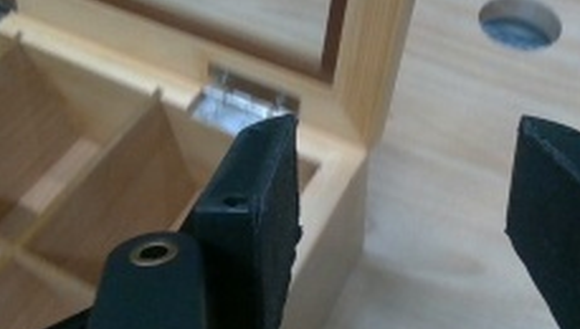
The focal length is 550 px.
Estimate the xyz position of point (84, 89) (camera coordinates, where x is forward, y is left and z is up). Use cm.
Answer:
(23.2, 8.2, 3.1)

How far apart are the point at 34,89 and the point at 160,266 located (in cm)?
20.3

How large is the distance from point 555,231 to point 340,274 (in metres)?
0.143

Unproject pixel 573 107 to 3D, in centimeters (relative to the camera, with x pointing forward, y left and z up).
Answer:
(27.6, -15.1, 3.0)

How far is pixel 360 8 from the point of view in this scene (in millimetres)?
162

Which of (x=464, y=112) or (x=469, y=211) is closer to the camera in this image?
(x=469, y=211)

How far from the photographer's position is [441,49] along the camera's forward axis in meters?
0.308

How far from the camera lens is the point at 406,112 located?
284 mm

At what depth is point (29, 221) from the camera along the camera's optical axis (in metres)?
0.260

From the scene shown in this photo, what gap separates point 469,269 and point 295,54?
4.75 inches

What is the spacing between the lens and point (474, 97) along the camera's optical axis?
0.286 metres

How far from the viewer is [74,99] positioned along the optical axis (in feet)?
0.812

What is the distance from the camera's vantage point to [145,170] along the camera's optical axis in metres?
0.213

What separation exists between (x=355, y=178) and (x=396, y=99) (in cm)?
11.9

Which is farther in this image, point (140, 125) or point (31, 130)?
point (31, 130)

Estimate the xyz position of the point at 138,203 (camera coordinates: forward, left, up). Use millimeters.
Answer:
(216, 56, -14)

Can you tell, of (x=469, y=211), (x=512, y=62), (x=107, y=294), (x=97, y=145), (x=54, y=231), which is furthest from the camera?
(x=512, y=62)

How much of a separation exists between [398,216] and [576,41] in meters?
0.162

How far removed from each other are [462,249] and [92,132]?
177mm

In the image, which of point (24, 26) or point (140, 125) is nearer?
point (140, 125)

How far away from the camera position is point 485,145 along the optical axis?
26.8cm

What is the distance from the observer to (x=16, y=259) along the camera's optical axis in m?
0.172

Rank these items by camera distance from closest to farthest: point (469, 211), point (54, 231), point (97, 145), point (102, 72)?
point (54, 231) → point (102, 72) → point (469, 211) → point (97, 145)
